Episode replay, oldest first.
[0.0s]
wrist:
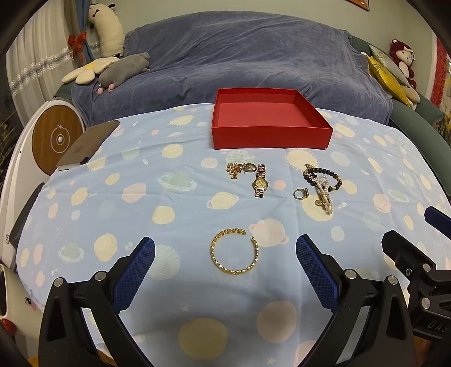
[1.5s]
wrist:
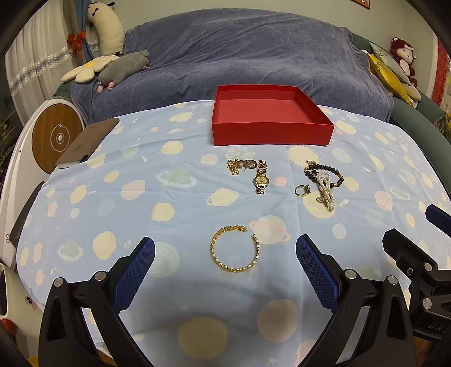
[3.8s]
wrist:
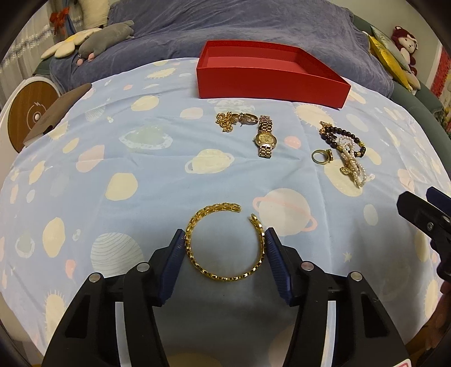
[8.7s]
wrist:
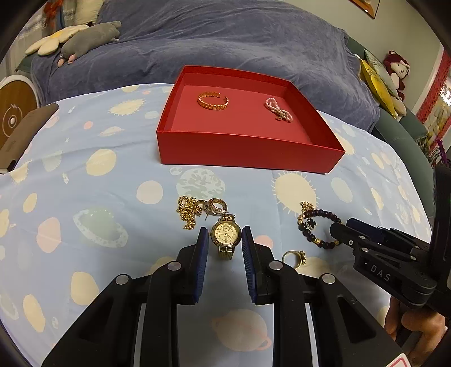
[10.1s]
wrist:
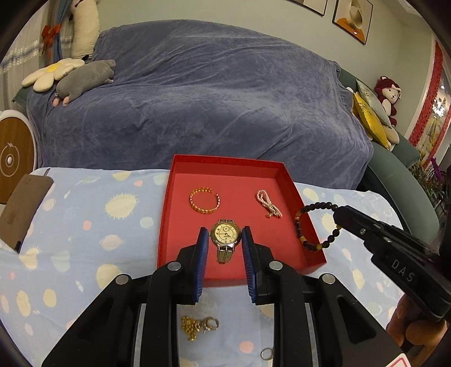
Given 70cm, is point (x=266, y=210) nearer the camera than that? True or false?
True
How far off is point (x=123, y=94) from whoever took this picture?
Around 66.2cm
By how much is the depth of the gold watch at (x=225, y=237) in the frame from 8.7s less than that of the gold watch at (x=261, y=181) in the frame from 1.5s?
15.0cm
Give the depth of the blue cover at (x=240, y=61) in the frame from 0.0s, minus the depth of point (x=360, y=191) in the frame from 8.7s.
68.0cm
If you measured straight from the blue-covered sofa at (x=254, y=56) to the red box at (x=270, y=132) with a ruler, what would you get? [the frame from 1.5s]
Around 100.8cm
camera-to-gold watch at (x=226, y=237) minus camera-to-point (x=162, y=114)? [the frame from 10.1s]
Around -54.4cm
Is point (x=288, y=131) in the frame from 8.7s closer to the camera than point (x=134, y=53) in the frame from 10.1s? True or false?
True
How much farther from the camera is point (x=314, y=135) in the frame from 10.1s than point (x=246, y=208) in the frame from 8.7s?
60.6cm
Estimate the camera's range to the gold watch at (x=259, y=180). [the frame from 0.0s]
Around 27.0cm
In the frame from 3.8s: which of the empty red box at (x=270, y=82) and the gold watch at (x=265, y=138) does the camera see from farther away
The empty red box
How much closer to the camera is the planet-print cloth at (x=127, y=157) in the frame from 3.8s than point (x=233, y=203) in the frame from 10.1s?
17.2cm
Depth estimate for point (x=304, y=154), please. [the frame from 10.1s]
Around 82.2cm
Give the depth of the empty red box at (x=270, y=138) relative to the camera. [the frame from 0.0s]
Around 31.1cm
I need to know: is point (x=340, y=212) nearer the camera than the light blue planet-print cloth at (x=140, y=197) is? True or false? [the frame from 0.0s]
True
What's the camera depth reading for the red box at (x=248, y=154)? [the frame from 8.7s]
Around 19.5cm
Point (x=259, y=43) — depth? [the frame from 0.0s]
Around 90.4cm
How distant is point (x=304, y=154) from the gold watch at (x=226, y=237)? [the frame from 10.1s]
Around 84.0cm
